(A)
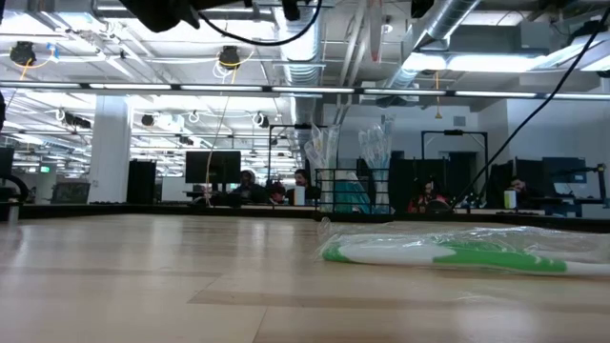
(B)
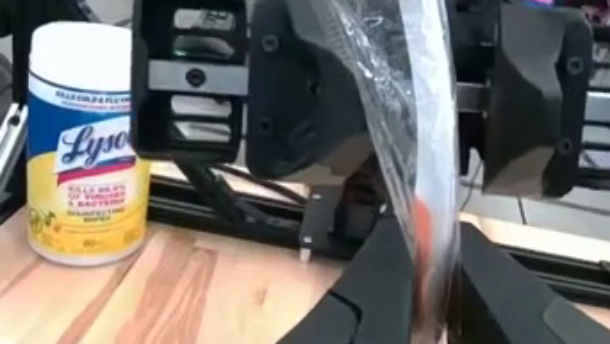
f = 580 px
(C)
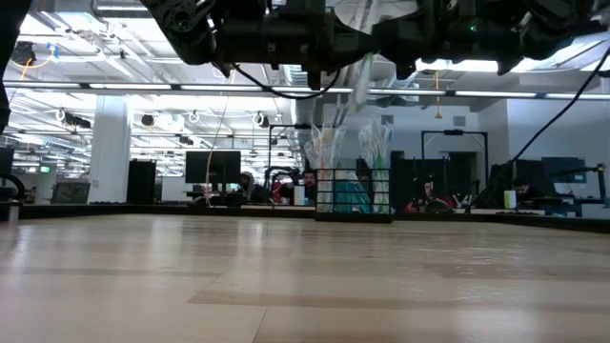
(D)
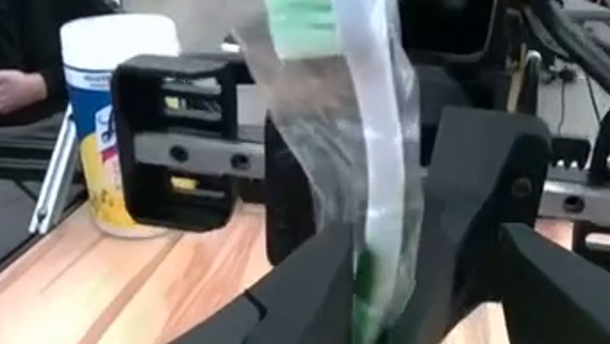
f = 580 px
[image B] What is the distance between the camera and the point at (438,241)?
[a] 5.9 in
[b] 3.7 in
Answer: b
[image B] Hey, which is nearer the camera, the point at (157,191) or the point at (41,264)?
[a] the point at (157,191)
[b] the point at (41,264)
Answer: b
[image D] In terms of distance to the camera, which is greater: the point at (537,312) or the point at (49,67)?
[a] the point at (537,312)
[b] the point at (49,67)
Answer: b
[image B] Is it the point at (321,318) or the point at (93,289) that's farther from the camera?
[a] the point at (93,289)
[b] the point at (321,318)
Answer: a
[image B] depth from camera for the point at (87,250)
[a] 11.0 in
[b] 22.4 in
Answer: b
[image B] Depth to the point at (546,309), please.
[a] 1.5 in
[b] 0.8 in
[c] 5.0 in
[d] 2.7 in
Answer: d
